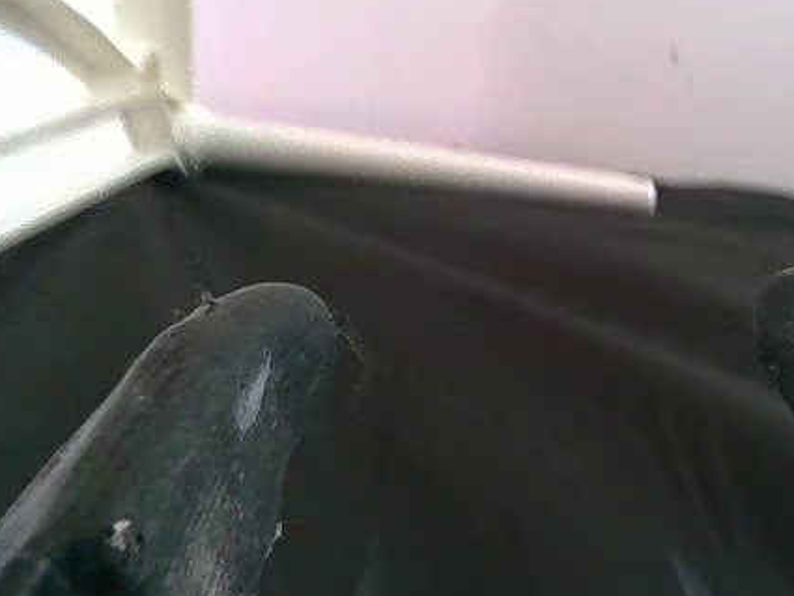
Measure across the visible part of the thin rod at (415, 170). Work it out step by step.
Real size ≈ 35.7 cm
Edges: (176, 132), (654, 208)
Apparent size = √((654 - 176)² + (208 - 132)²) = 484 px
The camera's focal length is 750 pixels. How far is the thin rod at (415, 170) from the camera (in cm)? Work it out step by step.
Distance from the camera = focal length × real size / apparent size = 750 × 35.7 / 484 = 55.3 cm
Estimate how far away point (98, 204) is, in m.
0.452
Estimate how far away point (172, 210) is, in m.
0.460
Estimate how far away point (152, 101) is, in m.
0.514
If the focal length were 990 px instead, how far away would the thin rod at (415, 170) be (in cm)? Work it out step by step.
Distance from the camera = focal length × real size / apparent size = 990 × 35.7 / 484 = 73.0 cm
